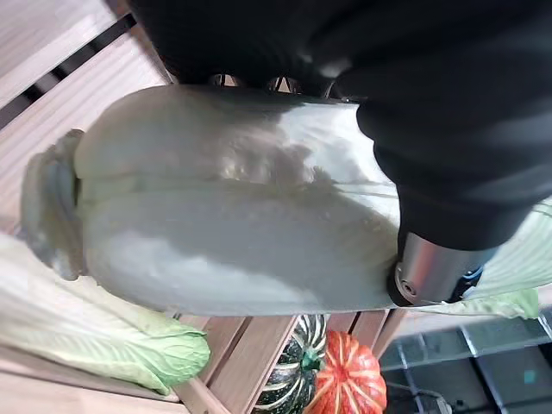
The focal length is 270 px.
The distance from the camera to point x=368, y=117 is 0.061 meters.
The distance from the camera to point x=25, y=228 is 0.091 meters.
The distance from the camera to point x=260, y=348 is 0.420 meters.
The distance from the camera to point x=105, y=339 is 0.280 meters.
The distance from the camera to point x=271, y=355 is 0.408 meters.
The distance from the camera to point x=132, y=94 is 0.088 meters.
